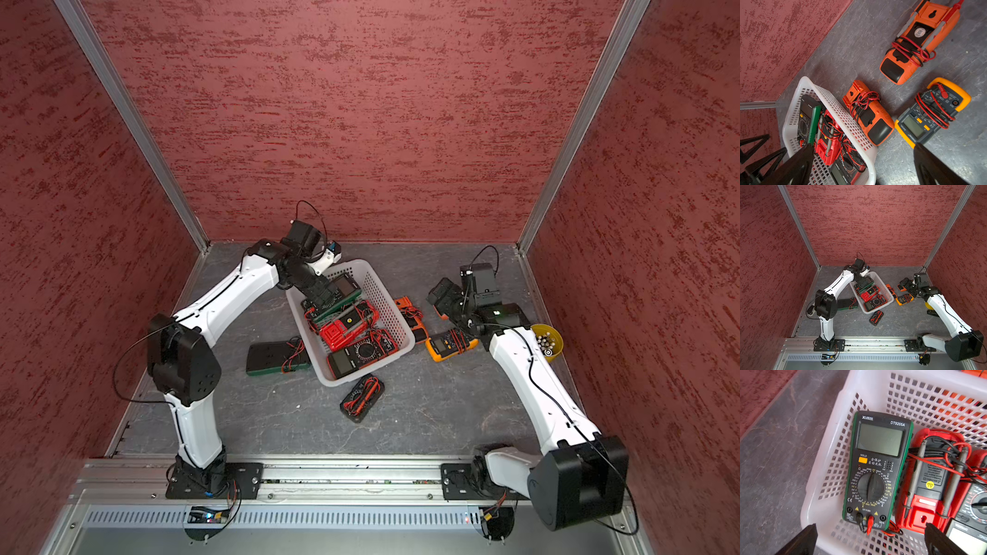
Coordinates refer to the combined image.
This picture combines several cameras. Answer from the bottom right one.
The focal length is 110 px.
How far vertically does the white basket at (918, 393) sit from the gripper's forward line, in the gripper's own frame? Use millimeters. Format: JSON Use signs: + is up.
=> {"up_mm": 103}
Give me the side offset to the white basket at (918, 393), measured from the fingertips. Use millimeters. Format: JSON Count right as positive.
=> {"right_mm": 72}
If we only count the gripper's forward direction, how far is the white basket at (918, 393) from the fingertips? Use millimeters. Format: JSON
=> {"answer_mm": 130}
